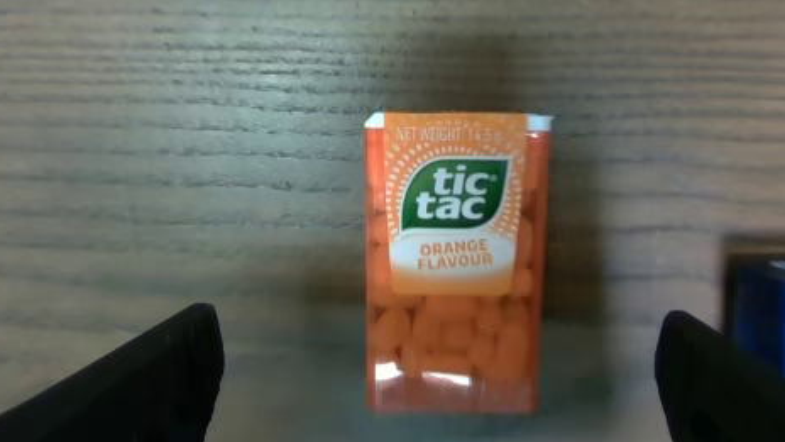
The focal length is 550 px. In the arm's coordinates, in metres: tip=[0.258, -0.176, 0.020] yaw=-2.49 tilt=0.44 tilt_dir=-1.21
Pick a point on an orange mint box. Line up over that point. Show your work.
Orange mint box: pixel (454, 265)
Where the gripper would land: (429, 341)
Offset right in the image: about 0.005 m
Offset up in the image: about 0.014 m
Image right, in the arm's axes = (cos(yaw), sin(yaw)) = (cos(-2.49), sin(-2.49)) = (-0.795, -0.606)
Image up, in the arm's axes = (-sin(yaw), cos(yaw)) = (0.606, -0.795)
Move = offset right * image right + offset up * image up = 0.005 * (-0.795, -0.606) + 0.014 * (0.606, -0.795) = (0.005, -0.014) m
Target = tip + move = (0.258, -0.176) + (0.005, -0.014) = (0.263, -0.190) m
Length of the move = sqrt(0.005^2 + (-0.014)^2) = 0.015 m
Already lined up (within 0.02 m)? 0.015 < 0.02, so yes
